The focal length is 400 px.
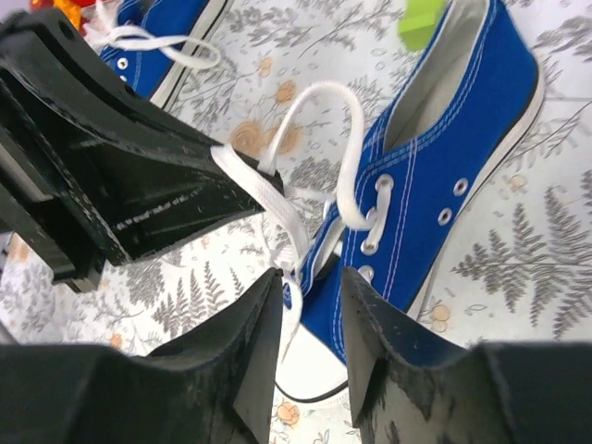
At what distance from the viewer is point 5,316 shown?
1.858 ft

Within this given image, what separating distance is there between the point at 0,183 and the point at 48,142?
0.021m

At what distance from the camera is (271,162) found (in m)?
0.196

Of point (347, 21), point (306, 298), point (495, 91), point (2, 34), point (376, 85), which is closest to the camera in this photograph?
point (2, 34)

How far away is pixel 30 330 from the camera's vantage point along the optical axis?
52.1cm

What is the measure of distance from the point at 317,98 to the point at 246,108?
0.243 ft

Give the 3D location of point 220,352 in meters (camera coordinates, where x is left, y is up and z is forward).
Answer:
(0.013, -0.023, 0.070)

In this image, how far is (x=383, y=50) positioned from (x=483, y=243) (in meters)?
0.156

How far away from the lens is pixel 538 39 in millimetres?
231

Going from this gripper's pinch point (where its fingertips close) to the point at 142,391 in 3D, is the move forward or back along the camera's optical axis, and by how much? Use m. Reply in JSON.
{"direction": "back", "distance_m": 0.108}

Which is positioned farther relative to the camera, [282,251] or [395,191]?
[282,251]

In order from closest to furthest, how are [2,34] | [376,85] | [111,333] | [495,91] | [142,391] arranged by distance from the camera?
[142,391], [2,34], [495,91], [376,85], [111,333]

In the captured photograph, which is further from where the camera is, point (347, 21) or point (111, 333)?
point (111, 333)

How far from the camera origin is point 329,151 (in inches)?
11.92

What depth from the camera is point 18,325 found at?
54.3 centimetres

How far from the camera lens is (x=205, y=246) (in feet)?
1.190

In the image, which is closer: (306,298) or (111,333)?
(306,298)

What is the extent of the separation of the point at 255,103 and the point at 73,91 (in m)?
0.217

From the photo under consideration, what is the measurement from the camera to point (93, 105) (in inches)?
6.00

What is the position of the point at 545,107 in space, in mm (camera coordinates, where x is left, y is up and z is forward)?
(-144, 66, 224)

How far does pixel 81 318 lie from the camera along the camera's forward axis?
45.9cm

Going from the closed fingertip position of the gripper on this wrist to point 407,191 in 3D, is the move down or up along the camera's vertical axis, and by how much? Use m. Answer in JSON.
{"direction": "up", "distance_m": 0.035}

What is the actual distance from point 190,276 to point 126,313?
0.101 metres

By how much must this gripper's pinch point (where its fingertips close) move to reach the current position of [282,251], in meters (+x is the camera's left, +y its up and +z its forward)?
(0.016, -0.003, 0.165)

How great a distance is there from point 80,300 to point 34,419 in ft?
1.625

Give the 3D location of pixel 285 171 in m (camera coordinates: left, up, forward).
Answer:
(0.008, 0.041, 0.324)

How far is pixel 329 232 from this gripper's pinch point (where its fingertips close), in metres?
0.071
